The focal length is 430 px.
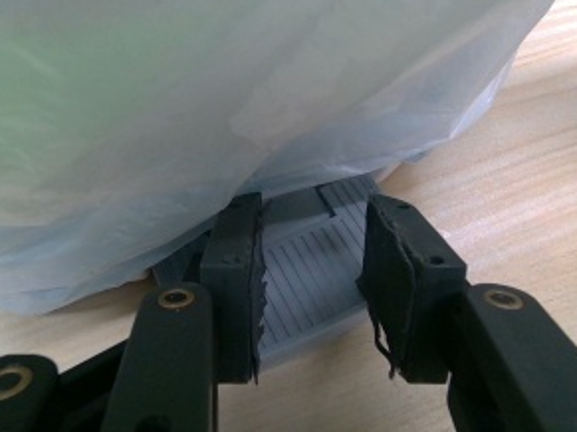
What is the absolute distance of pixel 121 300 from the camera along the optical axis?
11.1cm

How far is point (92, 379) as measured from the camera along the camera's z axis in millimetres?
64

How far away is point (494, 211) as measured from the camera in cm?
14.7

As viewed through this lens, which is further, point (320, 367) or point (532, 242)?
point (532, 242)

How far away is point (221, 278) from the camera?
0.076m

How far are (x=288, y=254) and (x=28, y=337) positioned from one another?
0.069 metres

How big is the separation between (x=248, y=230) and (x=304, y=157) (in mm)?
29

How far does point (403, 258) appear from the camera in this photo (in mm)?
80

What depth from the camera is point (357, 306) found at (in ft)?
0.375

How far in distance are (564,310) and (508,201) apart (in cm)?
4.1

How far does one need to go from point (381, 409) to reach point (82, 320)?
3.15 inches

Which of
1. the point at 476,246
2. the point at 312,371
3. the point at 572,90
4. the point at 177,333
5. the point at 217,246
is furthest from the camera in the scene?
the point at 572,90

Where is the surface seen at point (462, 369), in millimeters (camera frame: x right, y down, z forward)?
(29, 25, 72)

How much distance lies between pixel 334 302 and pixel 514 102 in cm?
13.3

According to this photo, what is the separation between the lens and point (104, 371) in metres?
0.066

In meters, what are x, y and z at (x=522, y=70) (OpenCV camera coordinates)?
(0.110, -0.068, 0.202)

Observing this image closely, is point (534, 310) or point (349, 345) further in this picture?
point (349, 345)

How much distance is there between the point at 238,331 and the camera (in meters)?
0.078

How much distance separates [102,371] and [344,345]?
59 millimetres

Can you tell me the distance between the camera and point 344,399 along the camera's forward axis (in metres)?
0.115

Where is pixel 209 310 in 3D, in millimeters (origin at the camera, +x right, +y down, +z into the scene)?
(-13, 15, 69)

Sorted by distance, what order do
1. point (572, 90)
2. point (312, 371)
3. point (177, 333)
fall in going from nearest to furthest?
point (177, 333) < point (312, 371) < point (572, 90)

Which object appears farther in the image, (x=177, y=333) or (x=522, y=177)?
(x=522, y=177)
